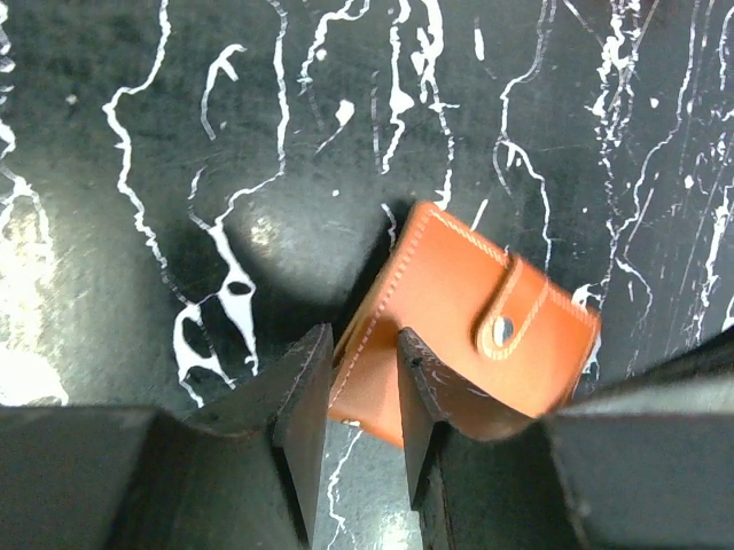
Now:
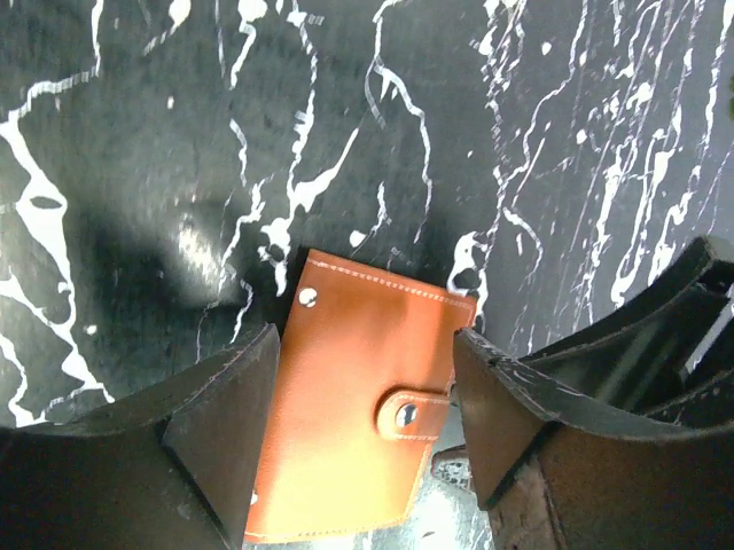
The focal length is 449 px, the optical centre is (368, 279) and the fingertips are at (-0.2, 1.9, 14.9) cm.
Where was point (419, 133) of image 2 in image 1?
[539, 196]
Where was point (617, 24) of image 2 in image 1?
[722, 71]
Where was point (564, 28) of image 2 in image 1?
[671, 81]
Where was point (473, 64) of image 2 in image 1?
[587, 127]
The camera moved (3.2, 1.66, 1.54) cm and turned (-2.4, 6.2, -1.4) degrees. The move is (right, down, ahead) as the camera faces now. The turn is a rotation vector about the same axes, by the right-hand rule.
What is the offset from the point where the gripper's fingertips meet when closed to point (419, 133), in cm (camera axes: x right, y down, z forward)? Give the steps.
Match in image 1: (539, 196)
Lens distortion: small
With the camera's turn undone = (539, 196) rotated by (2.4, -6.2, 1.4) degrees = (489, 183)
Shift in x = 489 - 419 = 70 px
Pixels from centre = 489 - 368 = 121 px
Depth = (focal length * move right - pixels from centre * move ahead) / shift = (449 * 3.2 - 121 * 1.54) / 70 = (1436.8 - 186.34) / 70 = 1250.46 / 70 = 17.9 cm
Right of the camera = (x - centre x) * depth / focal length = (419 - 368) * 17.9 / 449 = 2.0 cm
Down from the camera = (y - centre y) * depth / focal length = (133 - 279) * 17.9 / 449 = -5.8 cm
From the fingertips = (right, down, depth) - fingertips = (2.0, -5.8, 17.9) - (-0.2, 1.9, 14.9) = (2.2, -7.7, 3.0) cm
Would closing now pinch that exact spot? no
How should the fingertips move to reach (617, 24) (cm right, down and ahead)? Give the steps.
Match in image 1: (722, 71)
Lens distortion: small
With the camera's turn undone = (722, 71) rotated by (2.4, -6.2, 1.4) degrees = (660, 72)
Shift in y = 72 - 24 = 48 px
Pixels from centre = 72 - 279 = -207 px
Depth = (focal length * move down - pixels from centre * move ahead) / shift = (449 * 1.66 - (-207) * 1.54) / 48 = (745.34 - (-318.78)) / 48 = 1064.12 / 48 = 22.2 cm
Right of the camera ≈ 12.5 cm
Down from the camera ≈ -12.8 cm
From the fingertips = (right, down, depth) - fingertips = (12.5, -12.8, 22.2) - (-0.2, 1.9, 14.9) = (12.7, -14.7, 7.3) cm
Would closing now pinch that exact spot? no
